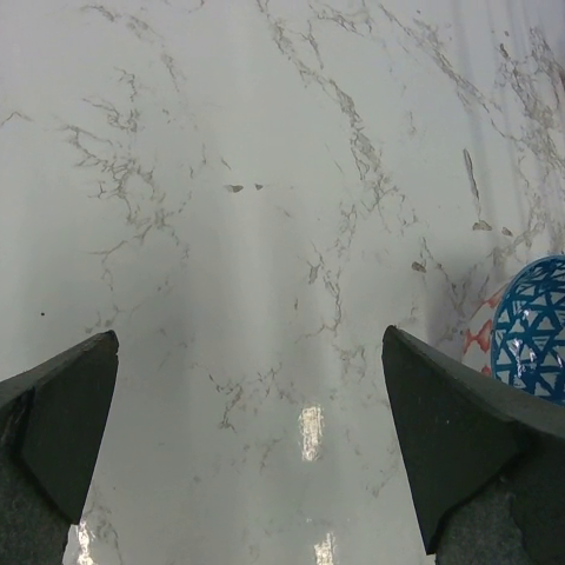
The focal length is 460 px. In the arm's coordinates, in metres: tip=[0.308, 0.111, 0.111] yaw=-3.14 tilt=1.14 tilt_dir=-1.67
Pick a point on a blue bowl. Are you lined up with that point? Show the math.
Blue bowl: at (559, 336)
Going straight down, the gripper lands at: (208, 365)
Error right in the picture ≈ 0.213 m
Error up in the picture ≈ 0.019 m
Picture right, in the arm's axes = (cos(yaw), sin(yaw)) = (cos(-3.14), sin(-3.14)) = (-1.000, -0.002)
Picture up, in the arm's axes = (-sin(yaw), cos(yaw)) = (0.002, -1.000)
Move = error right * picture right + error up * picture up = 0.213 * (-1.000, -0.002) + 0.019 * (0.002, -1.000) = (-0.213, -0.019) m
New position = tip + move = (0.308, 0.111) + (-0.213, -0.019) = (0.095, 0.092) m
Length of the move = sqrt((-0.213)^2 + (-0.019)^2) = 0.214 m
Lined up (within 0.02 m)? 0.214 >= 0.02, so no
